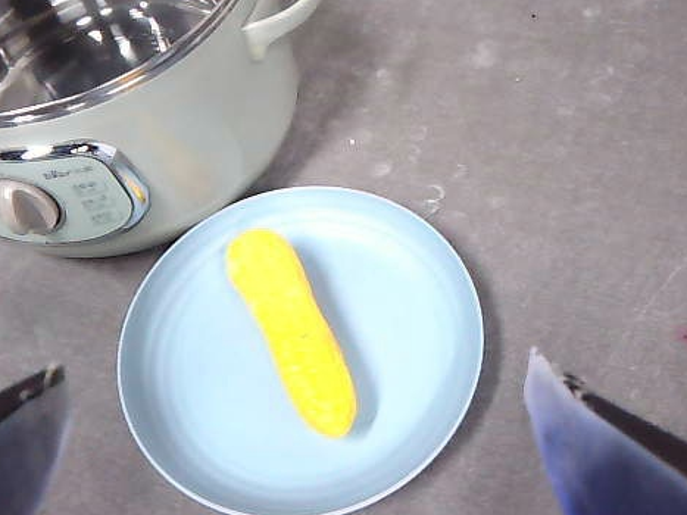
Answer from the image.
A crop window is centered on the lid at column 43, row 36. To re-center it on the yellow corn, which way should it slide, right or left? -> Right.
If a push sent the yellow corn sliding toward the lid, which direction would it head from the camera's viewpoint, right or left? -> Left.
